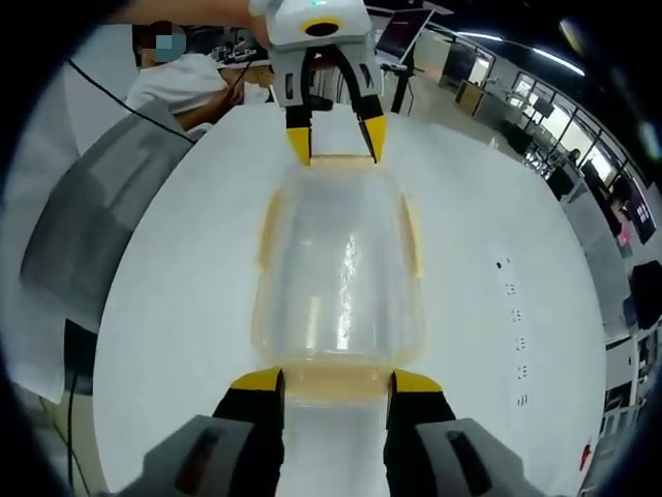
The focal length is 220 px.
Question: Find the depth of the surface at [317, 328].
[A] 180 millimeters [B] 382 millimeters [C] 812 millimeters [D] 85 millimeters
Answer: A

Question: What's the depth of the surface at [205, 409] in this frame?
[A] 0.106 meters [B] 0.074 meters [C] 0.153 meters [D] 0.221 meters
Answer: C

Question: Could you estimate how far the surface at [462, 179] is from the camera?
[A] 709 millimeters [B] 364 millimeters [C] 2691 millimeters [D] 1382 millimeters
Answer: B

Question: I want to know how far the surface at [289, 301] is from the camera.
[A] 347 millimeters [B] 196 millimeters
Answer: B

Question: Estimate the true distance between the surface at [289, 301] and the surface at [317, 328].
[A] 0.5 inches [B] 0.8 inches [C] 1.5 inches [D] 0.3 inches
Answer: C

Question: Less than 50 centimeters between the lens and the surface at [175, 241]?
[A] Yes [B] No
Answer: A

